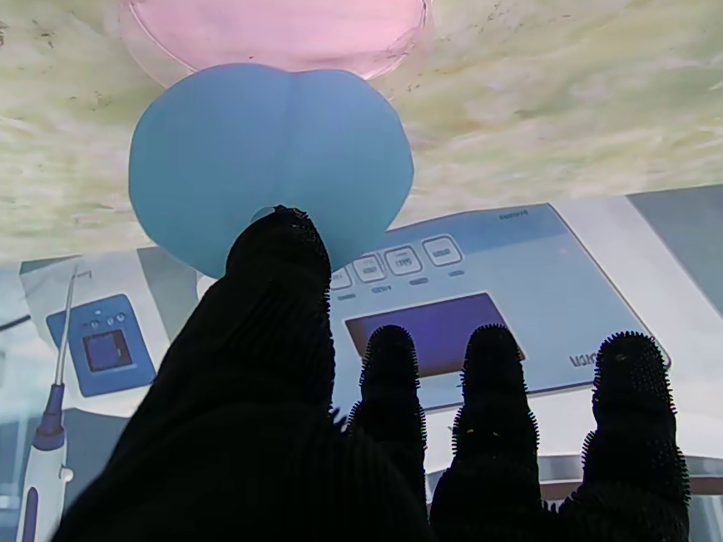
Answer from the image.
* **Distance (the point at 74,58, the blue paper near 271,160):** 7.0 centimetres
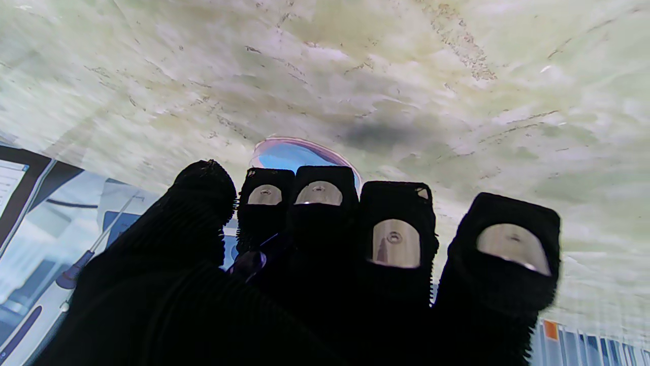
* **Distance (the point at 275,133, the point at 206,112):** 4.8 centimetres
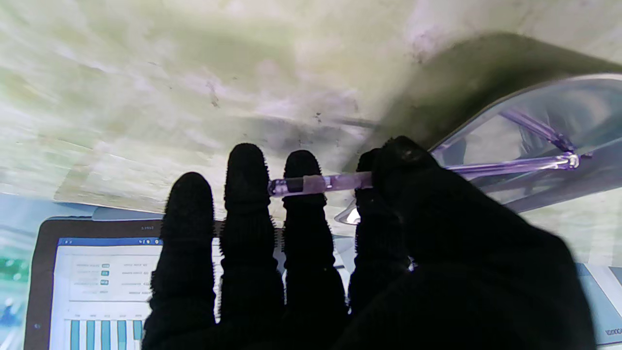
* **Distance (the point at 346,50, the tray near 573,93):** 9.0 centimetres
